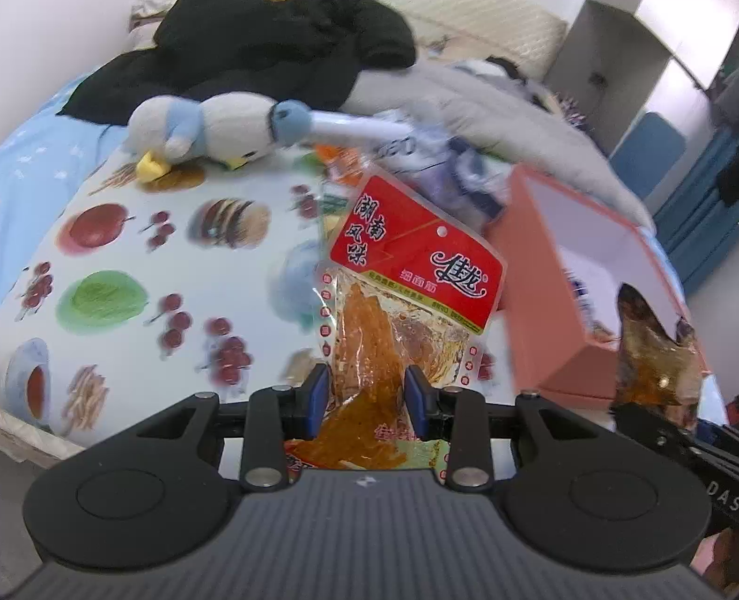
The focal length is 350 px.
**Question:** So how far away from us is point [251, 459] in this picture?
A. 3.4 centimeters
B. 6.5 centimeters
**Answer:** B. 6.5 centimeters

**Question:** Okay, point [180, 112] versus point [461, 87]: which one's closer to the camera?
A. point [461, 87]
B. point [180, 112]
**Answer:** B. point [180, 112]

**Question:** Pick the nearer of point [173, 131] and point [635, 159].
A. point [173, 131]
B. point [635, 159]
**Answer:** A. point [173, 131]

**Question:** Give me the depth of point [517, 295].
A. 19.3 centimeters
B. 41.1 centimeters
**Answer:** B. 41.1 centimeters

